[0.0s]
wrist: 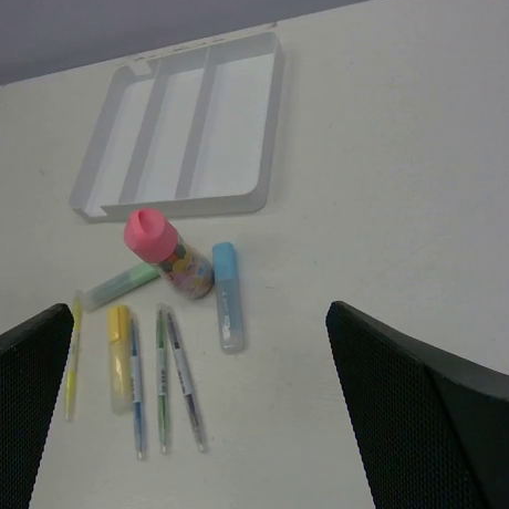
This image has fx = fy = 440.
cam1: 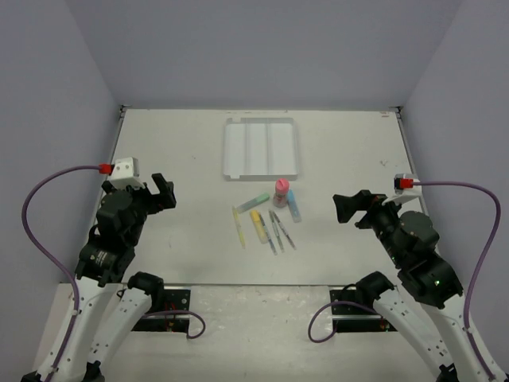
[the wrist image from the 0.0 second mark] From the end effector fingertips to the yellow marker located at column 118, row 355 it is 34.7 cm.
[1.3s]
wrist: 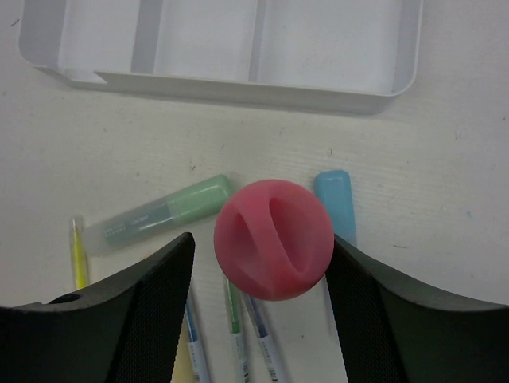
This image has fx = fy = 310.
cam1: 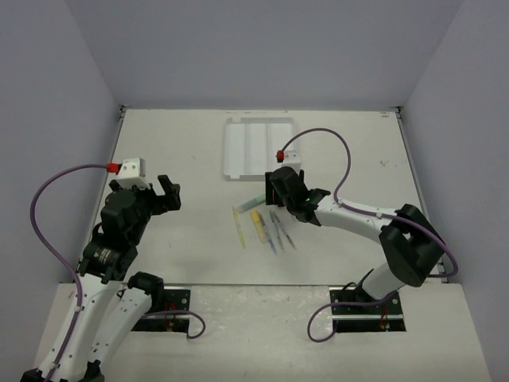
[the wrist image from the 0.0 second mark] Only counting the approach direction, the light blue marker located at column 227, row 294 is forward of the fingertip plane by 17.1 cm.
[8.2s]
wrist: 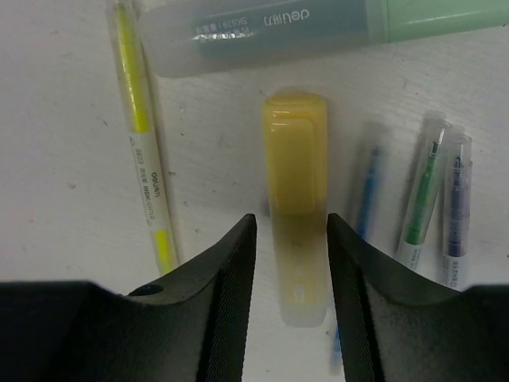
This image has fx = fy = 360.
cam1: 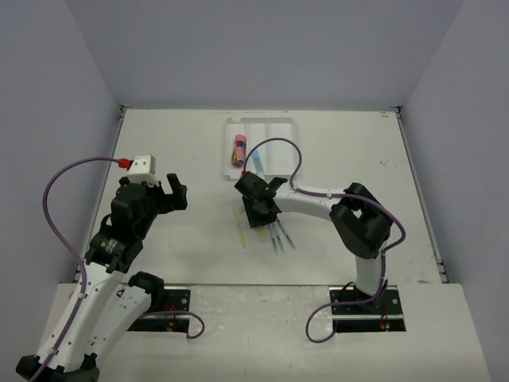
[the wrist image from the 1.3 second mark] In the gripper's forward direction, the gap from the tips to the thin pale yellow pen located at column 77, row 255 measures 3.6 cm.
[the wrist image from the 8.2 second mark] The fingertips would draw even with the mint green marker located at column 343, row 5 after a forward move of 2.1 cm.
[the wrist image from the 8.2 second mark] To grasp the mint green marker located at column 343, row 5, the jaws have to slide right.
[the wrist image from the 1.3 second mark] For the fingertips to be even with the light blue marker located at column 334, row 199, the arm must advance 4.9 cm.
